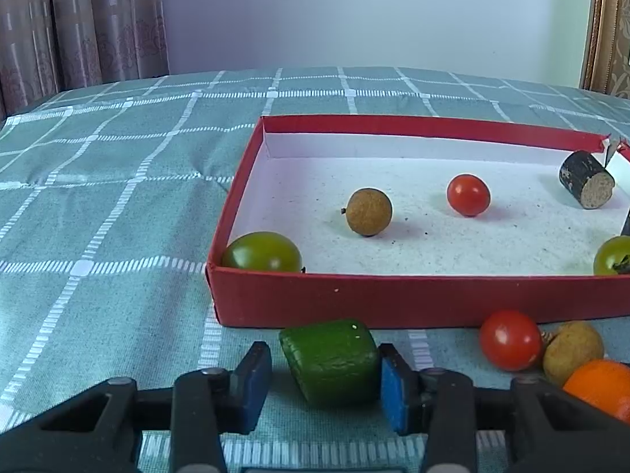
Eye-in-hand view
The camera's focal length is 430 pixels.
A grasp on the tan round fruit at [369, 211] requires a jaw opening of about 1 in.
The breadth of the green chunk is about 1 in.
